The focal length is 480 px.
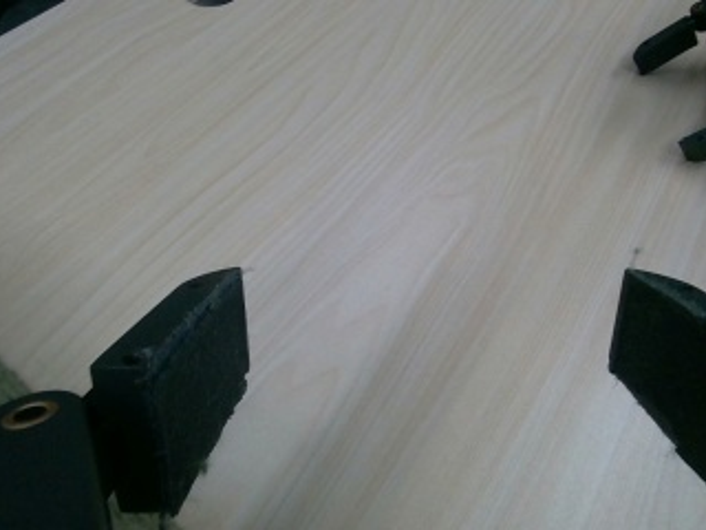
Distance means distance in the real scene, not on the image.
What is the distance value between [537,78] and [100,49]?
32.5 centimetres

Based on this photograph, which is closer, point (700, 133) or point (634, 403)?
point (634, 403)

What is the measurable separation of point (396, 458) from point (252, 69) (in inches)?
11.08

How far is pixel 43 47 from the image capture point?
36.9 centimetres

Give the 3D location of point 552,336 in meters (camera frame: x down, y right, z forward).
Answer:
(0.037, 0.103, 0.240)

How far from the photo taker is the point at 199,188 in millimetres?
296

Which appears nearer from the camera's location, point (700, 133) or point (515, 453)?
point (515, 453)

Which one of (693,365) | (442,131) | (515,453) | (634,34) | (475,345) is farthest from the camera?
(634,34)

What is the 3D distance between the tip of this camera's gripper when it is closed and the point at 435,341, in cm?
13.6

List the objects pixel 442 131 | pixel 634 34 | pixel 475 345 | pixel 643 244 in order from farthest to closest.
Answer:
1. pixel 634 34
2. pixel 442 131
3. pixel 643 244
4. pixel 475 345

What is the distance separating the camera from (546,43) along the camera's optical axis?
361 mm

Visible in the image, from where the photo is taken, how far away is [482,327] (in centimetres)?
24.4

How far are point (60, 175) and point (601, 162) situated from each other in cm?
34.0

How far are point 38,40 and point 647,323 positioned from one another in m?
0.447

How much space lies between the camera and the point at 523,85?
337 millimetres

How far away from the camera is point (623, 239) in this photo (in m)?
0.268

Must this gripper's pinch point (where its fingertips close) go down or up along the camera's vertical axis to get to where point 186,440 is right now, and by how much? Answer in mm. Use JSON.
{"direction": "down", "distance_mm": 19}

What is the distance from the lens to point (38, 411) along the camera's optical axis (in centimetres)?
6.5

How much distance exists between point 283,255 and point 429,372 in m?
0.103

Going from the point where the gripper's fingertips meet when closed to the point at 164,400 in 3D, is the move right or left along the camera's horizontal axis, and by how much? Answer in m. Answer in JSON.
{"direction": "left", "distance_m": 0.044}

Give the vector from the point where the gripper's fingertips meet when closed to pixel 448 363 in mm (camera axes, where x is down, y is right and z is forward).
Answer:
(42, 29, 124)

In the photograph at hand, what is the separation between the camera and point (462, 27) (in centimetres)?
37.2

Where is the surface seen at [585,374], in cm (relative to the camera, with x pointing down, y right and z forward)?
(5.4, 11.6, 22.9)

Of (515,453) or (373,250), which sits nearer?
(515,453)

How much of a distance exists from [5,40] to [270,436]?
36.5 centimetres

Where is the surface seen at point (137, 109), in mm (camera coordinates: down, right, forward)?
(-105, -145, 333)

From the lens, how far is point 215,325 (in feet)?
0.267
